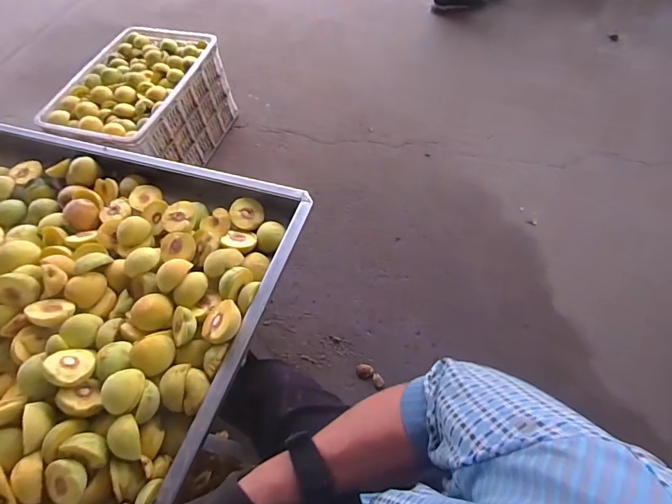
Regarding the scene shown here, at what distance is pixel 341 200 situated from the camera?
53.19 inches

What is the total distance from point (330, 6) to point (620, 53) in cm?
132.8

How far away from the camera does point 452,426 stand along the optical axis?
0.33 meters

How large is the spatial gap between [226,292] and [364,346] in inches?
20.02

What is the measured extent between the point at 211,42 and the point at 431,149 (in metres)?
0.82

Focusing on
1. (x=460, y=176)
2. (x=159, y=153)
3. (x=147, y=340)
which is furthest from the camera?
(x=460, y=176)

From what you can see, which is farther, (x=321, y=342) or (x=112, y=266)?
(x=321, y=342)

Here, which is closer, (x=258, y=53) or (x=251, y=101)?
(x=251, y=101)

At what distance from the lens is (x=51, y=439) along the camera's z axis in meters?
0.51

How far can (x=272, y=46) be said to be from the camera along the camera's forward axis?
193.8cm

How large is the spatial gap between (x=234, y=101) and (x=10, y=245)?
1.09 m

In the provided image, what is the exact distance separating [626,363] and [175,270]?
100.4 centimetres

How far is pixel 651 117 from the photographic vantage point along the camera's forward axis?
166.7 cm

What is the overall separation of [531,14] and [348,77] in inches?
44.85

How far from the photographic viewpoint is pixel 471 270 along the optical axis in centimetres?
117.0

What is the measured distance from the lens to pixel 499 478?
0.25 metres

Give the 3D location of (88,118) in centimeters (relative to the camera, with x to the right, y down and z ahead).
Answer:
(-71.5, -38.7, 119.3)

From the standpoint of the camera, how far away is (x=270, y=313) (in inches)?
44.12

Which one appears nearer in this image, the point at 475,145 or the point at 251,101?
the point at 475,145

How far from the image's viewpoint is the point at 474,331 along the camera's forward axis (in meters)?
1.16

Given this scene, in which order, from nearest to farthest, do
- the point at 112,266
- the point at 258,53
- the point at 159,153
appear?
1. the point at 112,266
2. the point at 159,153
3. the point at 258,53

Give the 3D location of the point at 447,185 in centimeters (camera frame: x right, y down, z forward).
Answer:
(34.8, -20.7, 128.8)

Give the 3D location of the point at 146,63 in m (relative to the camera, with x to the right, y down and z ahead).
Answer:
(-0.619, -0.617, 1.347)
